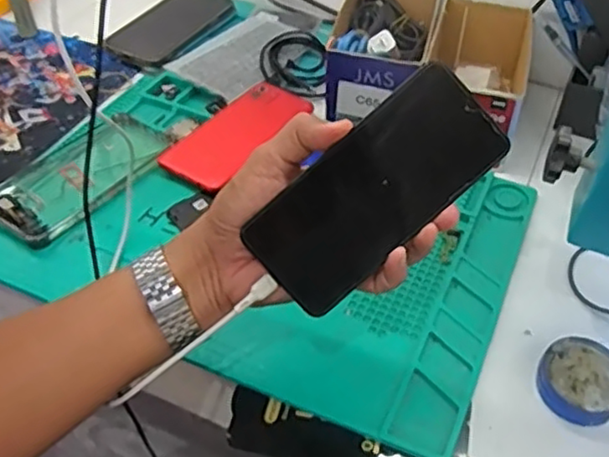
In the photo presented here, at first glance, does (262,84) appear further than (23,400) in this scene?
Yes

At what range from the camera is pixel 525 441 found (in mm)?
445

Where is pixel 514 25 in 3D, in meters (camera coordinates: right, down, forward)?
(0.236, -0.228, 0.697)

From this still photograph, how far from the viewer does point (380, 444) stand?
0.45 m

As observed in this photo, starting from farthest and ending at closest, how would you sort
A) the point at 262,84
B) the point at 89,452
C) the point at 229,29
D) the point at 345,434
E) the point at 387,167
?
the point at 89,452 > the point at 229,29 > the point at 262,84 > the point at 345,434 > the point at 387,167

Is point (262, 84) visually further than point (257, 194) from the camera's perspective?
Yes

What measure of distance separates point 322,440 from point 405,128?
0.729 feet

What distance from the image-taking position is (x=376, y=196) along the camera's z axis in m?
0.39

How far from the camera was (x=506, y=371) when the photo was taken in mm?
482

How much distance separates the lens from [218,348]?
1.618ft

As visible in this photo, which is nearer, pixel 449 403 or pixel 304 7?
pixel 449 403

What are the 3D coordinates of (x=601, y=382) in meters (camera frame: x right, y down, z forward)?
(0.222, 0.115, 0.473)

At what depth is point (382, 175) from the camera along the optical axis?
387mm

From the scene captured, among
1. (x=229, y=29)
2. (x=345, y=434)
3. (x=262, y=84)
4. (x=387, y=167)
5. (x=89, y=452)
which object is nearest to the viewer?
(x=387, y=167)

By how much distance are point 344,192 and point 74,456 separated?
1.04m

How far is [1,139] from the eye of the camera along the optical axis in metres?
0.66

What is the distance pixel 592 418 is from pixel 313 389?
0.20m

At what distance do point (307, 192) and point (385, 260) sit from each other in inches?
2.46

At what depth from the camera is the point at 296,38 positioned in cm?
74.8

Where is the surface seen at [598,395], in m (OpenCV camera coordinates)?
(0.217, 0.123, 0.465)

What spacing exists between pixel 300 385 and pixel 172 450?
2.771 ft

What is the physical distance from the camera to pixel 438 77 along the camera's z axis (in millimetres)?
374

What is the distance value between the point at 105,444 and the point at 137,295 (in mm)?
944
